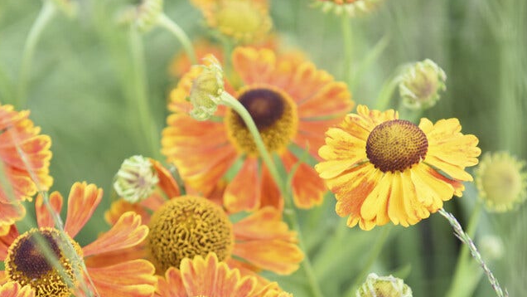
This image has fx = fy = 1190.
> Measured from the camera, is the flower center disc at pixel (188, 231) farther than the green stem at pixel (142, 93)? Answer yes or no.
no
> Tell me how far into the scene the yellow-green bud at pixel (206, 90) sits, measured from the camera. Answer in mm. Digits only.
283
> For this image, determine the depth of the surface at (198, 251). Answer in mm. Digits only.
291
